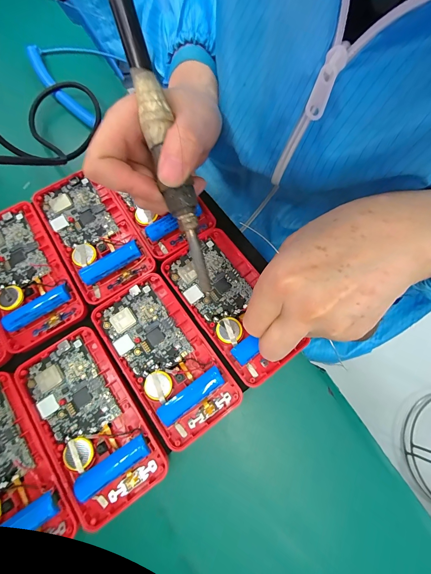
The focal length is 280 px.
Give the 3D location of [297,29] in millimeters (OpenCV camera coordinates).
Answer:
(45, -142, 152)

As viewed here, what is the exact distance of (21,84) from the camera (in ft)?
1.51

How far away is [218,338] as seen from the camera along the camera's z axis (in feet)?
0.69

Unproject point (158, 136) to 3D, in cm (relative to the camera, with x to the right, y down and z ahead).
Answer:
(-3.3, -8.6, 15.7)

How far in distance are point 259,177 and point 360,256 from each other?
7.67 inches

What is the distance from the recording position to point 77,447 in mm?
188

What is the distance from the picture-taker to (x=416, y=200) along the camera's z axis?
146 millimetres

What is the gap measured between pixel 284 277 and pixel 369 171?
8.7cm

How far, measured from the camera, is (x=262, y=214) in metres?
0.33

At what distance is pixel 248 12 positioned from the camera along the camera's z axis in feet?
0.55

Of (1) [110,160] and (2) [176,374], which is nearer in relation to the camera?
(1) [110,160]

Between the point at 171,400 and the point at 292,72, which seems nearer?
the point at 292,72

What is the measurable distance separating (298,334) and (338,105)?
12.5cm

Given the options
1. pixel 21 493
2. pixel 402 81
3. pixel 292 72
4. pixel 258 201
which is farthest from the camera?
pixel 258 201

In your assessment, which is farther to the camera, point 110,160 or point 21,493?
point 21,493

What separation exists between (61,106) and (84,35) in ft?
1.22

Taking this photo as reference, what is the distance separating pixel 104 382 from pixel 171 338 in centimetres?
5.8

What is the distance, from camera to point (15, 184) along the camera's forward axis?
26.8cm

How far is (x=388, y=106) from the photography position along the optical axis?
0.448ft

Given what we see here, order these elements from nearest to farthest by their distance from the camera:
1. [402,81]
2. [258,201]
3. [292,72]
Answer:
[402,81] → [292,72] → [258,201]

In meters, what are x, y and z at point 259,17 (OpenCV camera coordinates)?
(0.026, -0.161, 0.165)

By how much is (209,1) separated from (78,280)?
0.855 feet

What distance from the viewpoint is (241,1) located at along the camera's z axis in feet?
0.54
